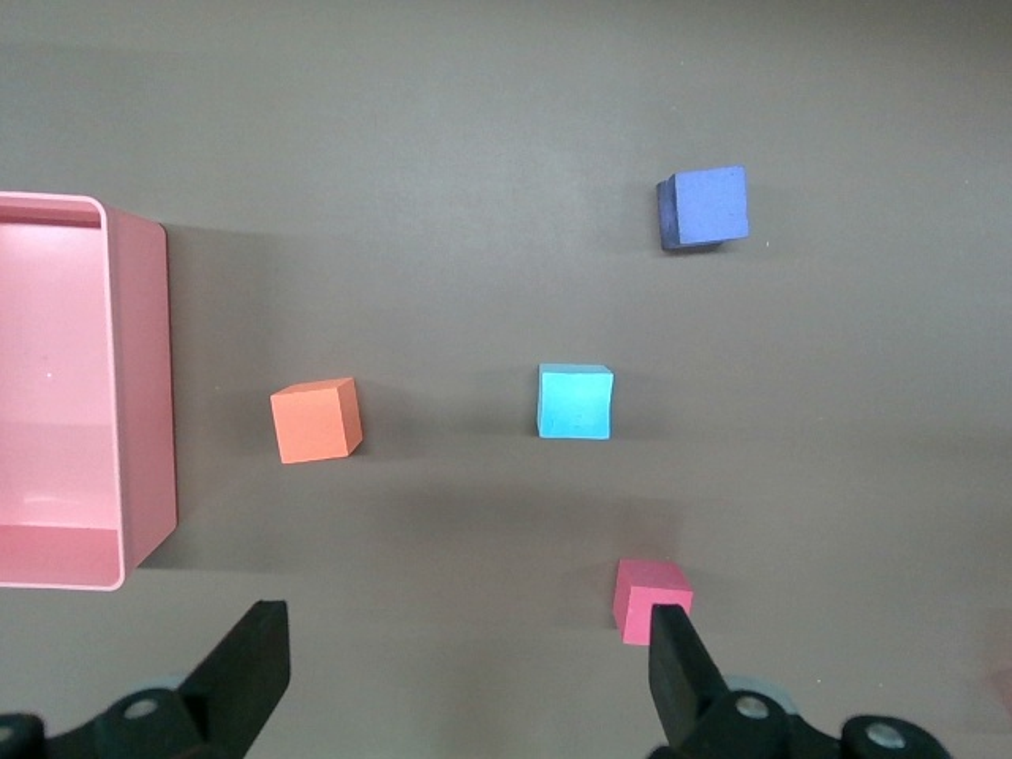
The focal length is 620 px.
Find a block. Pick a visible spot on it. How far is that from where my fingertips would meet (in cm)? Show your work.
Where the fingertips would meet: pixel (472, 617), depth: about 16.4 cm
Block: pixel (318, 422), depth: about 53.1 cm
Forward = object depth - fingertip depth = 53.1 - 16.4 = 36.7 cm
Right of the fingertips: about -15.7 cm
Down from the fingertips: about -3.0 cm
Straight-line distance = sqrt(forward^2 + right^2 + down^2) = sqrt(36.7^2 + (-15.7)^2 + (-3.0)^2) = 40.0 cm
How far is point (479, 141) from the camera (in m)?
0.553
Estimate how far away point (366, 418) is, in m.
0.593
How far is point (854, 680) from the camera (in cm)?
64.4
